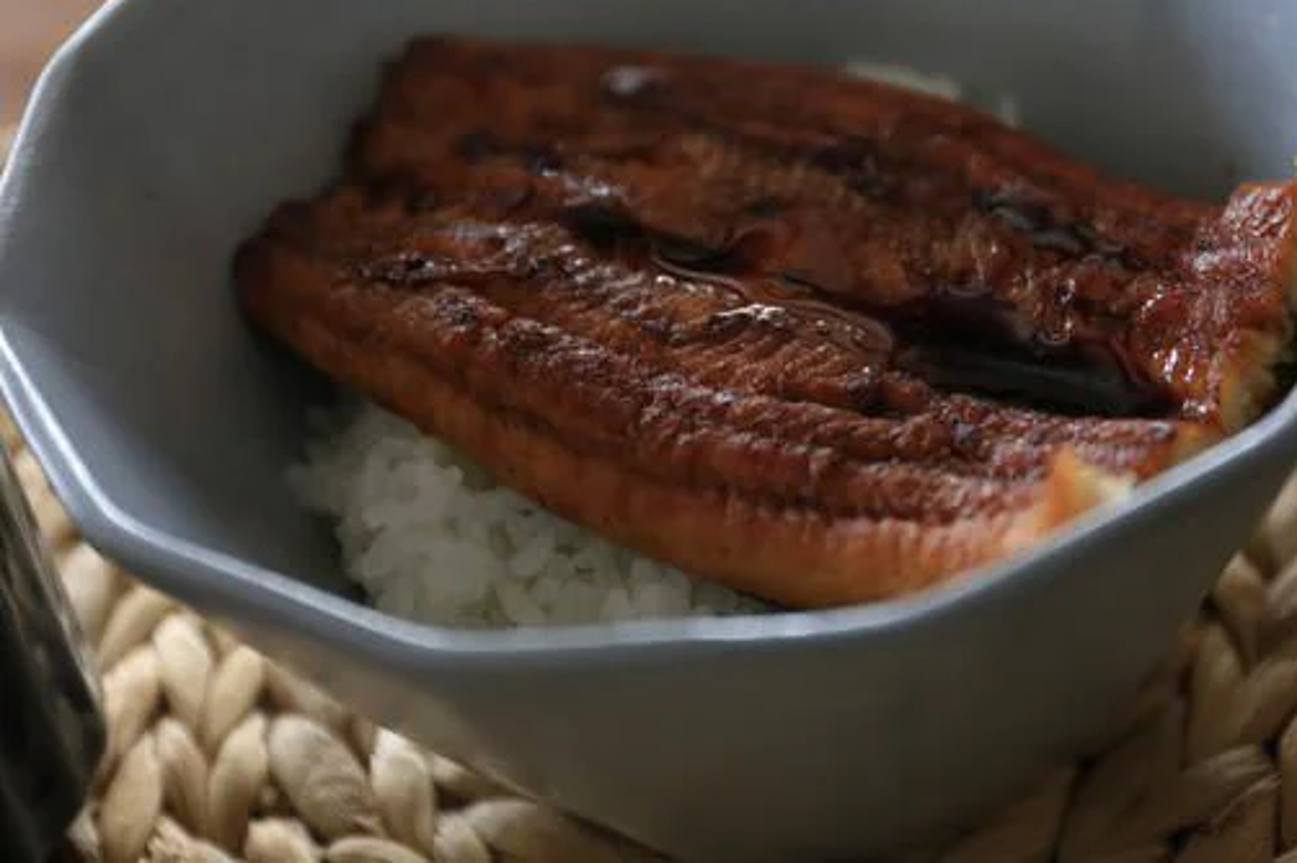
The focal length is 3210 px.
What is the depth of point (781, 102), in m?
0.386
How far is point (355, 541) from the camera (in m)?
0.372
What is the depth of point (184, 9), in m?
0.376
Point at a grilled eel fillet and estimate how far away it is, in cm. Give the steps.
Location: (778, 311)
Edge pixels: (244, 249), (1282, 365)
Apparent span = √((1282 - 244)² + (365 - 249)²) = 1044 px
Physical span ≈ 11.5 cm
Depth = focal length · physical span / apparent span = 3210 · 11.5 / 1044 = 35.4 cm
